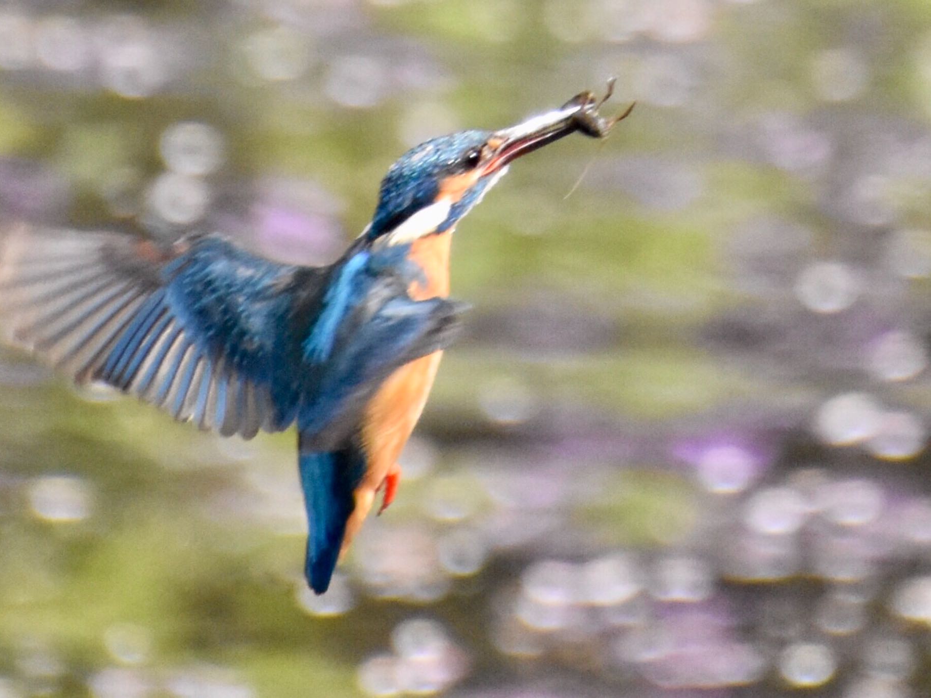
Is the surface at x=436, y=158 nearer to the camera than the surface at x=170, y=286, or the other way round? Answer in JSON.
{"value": "surface at x=436, y=158"}

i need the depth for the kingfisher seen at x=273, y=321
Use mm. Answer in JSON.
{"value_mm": 477}

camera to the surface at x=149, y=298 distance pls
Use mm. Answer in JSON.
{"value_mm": 503}

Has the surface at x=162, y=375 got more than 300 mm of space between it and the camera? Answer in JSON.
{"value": true}

